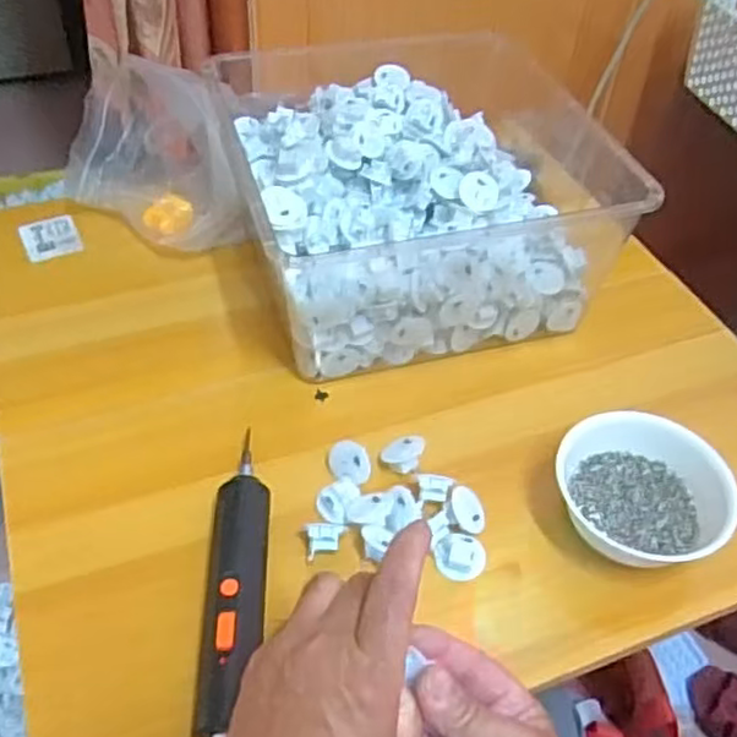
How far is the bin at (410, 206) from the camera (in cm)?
70.9
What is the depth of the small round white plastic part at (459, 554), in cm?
52.2
